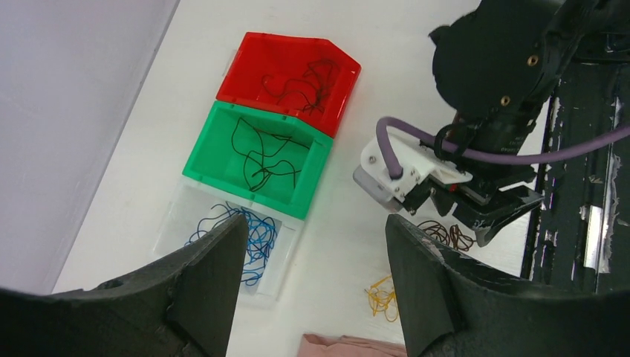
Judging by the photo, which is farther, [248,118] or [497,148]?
[248,118]

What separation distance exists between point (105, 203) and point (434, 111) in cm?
59.0

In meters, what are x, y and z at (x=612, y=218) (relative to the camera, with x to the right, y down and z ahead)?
(0.322, 0.043, 0.350)

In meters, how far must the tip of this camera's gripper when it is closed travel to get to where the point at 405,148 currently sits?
0.100

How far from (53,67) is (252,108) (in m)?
0.367

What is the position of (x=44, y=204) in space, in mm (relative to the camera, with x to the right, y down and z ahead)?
(-479, 44, 553)

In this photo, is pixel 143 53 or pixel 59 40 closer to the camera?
pixel 59 40

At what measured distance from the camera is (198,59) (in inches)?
24.33

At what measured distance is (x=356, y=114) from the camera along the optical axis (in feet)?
1.583

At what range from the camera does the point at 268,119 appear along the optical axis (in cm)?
43.5

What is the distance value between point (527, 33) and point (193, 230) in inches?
18.31

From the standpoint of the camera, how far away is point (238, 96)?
49.7 centimetres

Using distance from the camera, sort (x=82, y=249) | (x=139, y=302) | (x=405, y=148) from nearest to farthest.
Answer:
(x=139, y=302)
(x=405, y=148)
(x=82, y=249)

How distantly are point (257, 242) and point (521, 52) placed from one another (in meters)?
0.389

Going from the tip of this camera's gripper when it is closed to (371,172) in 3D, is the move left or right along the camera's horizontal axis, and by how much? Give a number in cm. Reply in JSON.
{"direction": "right", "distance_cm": 3.8}

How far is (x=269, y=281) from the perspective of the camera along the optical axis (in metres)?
0.412

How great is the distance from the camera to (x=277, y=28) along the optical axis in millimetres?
579

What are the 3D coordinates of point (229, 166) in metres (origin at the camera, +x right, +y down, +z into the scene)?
(-0.147, -0.021, 0.520)

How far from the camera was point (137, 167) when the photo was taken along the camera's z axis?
0.590 metres

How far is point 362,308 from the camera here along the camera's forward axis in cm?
40.6

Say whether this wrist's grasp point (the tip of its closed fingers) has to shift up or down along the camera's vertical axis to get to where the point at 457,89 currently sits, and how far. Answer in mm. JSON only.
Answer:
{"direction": "up", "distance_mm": 69}

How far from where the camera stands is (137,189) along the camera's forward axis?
22.64 inches

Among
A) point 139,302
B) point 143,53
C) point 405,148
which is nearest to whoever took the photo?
point 139,302

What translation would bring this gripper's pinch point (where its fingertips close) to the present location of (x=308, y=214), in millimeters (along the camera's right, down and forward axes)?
(-14, 31, 313)

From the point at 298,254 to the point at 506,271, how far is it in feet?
0.852

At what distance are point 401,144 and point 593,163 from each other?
303 millimetres

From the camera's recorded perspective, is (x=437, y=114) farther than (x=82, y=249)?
No
